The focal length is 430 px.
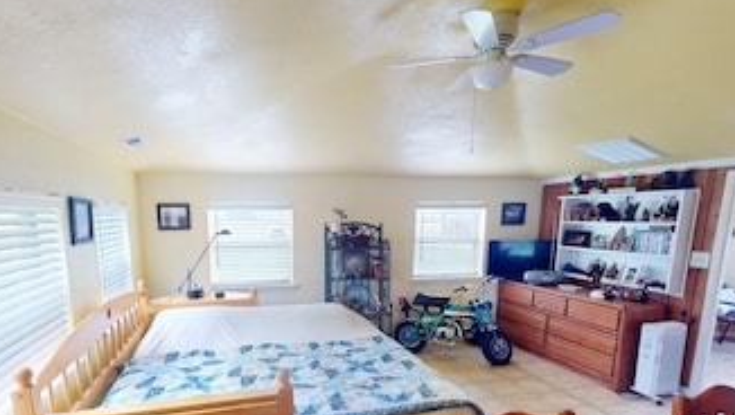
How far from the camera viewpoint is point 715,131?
11.4 ft

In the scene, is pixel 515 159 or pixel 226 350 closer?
pixel 226 350

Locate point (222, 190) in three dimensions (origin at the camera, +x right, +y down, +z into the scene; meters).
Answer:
(-1.61, -0.13, 4.54)

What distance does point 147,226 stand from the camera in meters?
4.28

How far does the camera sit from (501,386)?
13.2 ft

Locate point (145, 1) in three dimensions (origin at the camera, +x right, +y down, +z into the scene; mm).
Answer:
(-706, -615, 1375)

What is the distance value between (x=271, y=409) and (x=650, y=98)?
2.94 m

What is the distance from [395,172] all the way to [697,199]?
2.69m

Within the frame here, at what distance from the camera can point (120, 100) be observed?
6.95 ft

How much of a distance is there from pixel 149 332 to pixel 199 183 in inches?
73.8

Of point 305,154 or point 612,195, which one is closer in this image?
point 305,154

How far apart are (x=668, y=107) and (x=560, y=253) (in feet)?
8.72

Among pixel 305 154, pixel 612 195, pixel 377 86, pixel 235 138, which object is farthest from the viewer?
pixel 612 195

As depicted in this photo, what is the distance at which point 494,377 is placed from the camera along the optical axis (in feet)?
13.9

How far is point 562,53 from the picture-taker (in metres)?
2.66

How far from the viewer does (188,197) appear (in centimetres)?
441

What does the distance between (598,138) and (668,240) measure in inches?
49.7

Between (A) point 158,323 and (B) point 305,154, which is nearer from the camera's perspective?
(A) point 158,323

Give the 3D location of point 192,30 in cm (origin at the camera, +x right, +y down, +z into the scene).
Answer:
(-66, -62, 163)

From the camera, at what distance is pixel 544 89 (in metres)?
3.14

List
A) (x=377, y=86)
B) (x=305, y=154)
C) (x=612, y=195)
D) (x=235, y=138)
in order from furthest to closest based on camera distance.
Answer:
(x=612, y=195) > (x=305, y=154) > (x=235, y=138) > (x=377, y=86)

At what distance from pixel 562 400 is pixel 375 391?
2.27 meters

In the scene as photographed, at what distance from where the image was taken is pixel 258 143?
12.0 ft
